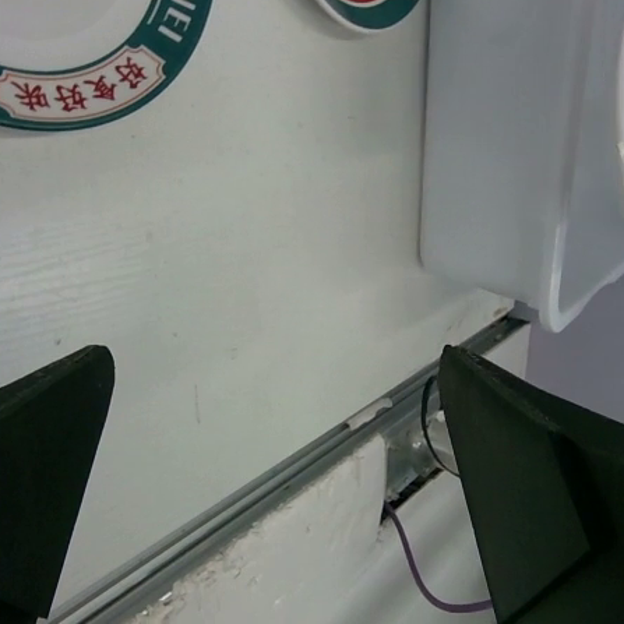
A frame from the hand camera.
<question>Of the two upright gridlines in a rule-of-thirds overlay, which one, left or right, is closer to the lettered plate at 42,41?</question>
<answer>Left</answer>
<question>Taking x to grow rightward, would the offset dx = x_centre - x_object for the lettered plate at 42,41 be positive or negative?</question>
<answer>Positive</answer>
